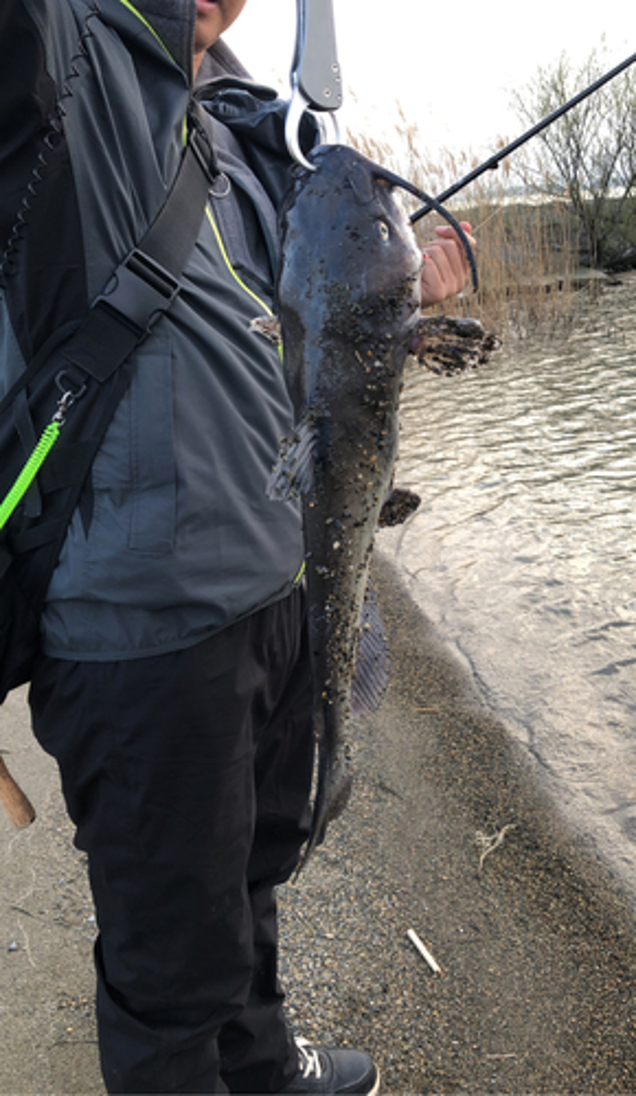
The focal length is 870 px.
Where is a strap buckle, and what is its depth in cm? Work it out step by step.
Pixel: (139, 292)
Edge pixels: (126, 323), (154, 261)
Span in pixels = sqrt((154 - 126)**2 + (323 - 261)**2) = 68 px
Actual span ~ 6.9 cm
Depth = focal length * actual span / span in pixels = 870 * 6.9 / 68 = 88.3 cm
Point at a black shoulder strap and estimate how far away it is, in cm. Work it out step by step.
Pixel: (145, 268)
Edge pixels: (73, 386), (200, 108)
Span in pixels = sqrt((200 - 73)**2 + (386 - 108)**2) = 306 px
Actual span ~ 31.2 cm
Depth = focal length * actual span / span in pixels = 870 * 31.2 / 306 = 88.7 cm
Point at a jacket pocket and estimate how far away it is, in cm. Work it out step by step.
Pixel: (141, 459)
Edge pixels: (121, 562), (152, 334)
Span in pixels = sqrt((152 - 121)**2 + (562 - 334)**2) = 230 px
Actual span ~ 23.8 cm
Depth = focal length * actual span / span in pixels = 870 * 23.8 / 230 = 90.0 cm
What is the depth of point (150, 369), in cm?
89.8
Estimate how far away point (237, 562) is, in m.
0.948
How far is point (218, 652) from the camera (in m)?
0.950
